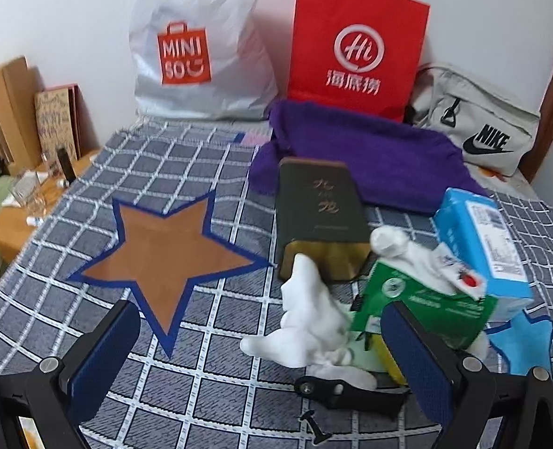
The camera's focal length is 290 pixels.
Is the white MINISO bag at (195,32) in front of the brown star at (167,252), as seen from the camera? (Y/N)
Answer: N
Please estimate how far the white MINISO bag at (195,32) lies from the dark green box at (320,207). I need it in centimeters. Roughly is fine.
Answer: 31 centimetres
Next: depth of the dark green box at (320,207) minus depth of the grey checked blanket at (190,369). I need it in centimeters. Roughly is fine.
Answer: 5 centimetres
